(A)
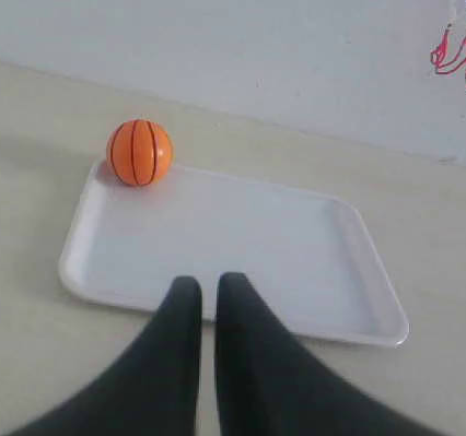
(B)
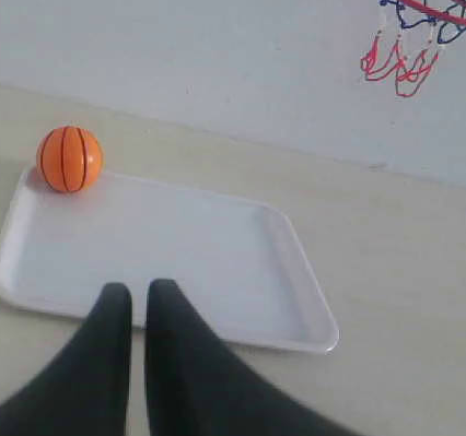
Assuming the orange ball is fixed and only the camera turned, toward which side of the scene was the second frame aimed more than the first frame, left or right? right
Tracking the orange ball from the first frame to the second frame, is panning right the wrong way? yes
